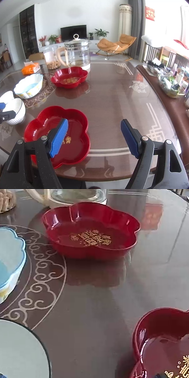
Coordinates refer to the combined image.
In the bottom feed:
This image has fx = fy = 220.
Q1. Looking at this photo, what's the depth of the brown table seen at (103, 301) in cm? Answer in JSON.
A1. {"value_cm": 30.1}

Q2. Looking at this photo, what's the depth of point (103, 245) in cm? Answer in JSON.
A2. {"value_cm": 38.9}

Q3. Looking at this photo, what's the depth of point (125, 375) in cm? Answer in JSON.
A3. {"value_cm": 22.7}

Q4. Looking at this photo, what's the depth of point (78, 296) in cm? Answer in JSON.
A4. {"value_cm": 30.2}

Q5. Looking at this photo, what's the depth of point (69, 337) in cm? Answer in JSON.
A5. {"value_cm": 25.4}

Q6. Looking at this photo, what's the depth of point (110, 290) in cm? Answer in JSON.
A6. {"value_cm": 31.8}

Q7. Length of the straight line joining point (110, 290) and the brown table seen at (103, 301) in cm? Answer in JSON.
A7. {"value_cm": 2.5}

